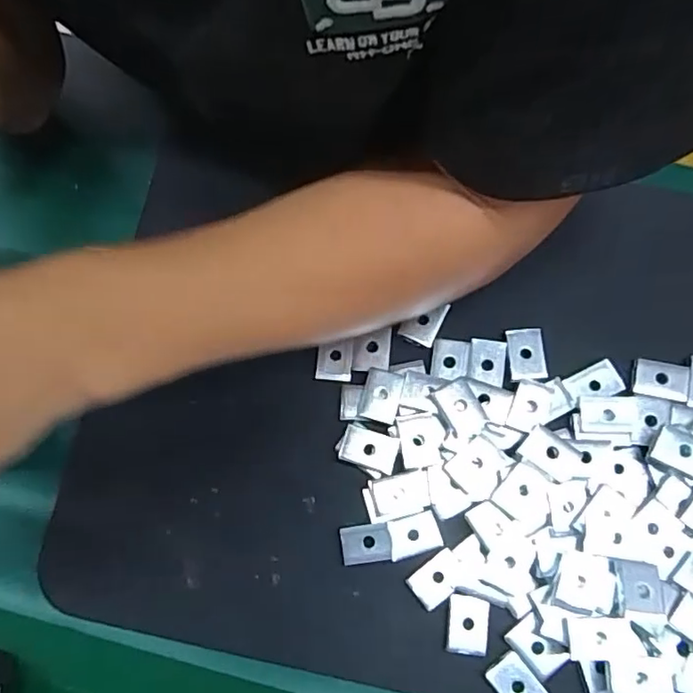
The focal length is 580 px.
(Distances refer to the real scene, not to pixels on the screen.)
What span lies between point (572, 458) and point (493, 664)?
111 millimetres

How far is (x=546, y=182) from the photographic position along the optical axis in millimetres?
240

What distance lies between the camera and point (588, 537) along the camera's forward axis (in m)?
0.28

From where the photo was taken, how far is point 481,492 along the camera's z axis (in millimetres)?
289

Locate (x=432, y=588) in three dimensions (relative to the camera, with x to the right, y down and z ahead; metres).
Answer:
(0.043, 0.125, 0.278)

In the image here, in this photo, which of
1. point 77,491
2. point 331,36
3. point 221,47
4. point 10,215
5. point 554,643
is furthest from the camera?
point 10,215

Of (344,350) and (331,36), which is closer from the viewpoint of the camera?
(331,36)

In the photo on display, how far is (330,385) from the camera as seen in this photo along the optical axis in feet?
1.03

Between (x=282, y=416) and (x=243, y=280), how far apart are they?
90mm

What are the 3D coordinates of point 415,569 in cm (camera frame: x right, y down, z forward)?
(3.5, 11.7, 28.2)

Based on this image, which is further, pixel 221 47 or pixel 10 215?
pixel 10 215

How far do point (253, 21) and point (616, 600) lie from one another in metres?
0.28

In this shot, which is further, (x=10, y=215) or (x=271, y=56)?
(x=10, y=215)

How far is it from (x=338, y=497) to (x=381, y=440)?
38 millimetres

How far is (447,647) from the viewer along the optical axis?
0.884ft

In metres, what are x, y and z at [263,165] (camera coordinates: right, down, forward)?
(-0.043, -0.086, 0.306)

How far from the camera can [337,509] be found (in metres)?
0.29

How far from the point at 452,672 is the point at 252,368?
0.623 feet

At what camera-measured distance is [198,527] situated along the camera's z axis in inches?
11.35

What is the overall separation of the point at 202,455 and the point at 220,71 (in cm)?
17.9

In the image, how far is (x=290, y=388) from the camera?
31.7 centimetres

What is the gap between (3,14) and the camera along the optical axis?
0.976ft

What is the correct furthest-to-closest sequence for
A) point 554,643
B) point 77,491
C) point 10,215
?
point 10,215 → point 77,491 → point 554,643
